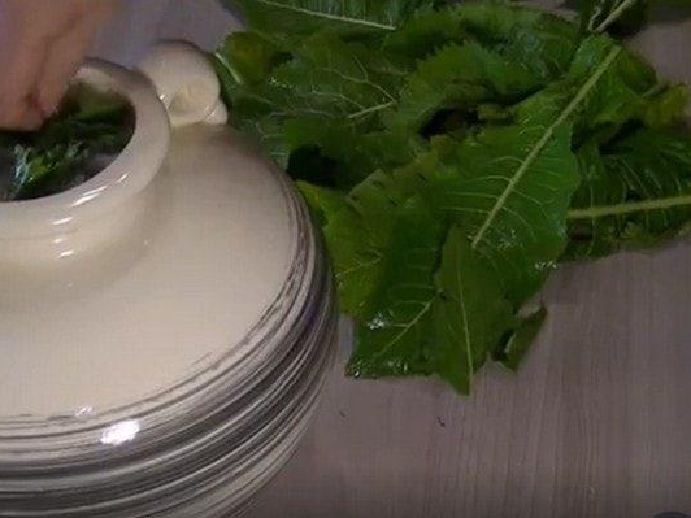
How far away does the leaf stem at pixel (542, 146) sit from the point where this was shot? Round it. Don't use digits.
One hundred eleven centimetres
Which one is less deep in the scene, the point at (427, 79) or the pot rim at pixel (40, 208)?
The pot rim at pixel (40, 208)
Let me know the depth of the point at (130, 243). Round it. Don't use digits.
Ninety-two centimetres
From the viewpoint of this shot, is the point at (546, 37) under 250 centimetres away?
Yes
camera to the point at (78, 309) distance pls
Round it. Don't use digits.
Ninety centimetres
Measure how far the pot rim at pixel (40, 208) and the leaf stem at pixel (542, 146) are from each other. Round it. Don't use digits.
Thirty-four centimetres
Estimate the real-world distance between the point at (546, 37) and the point at (78, 309). Round it. Don't use digits.
Forty centimetres
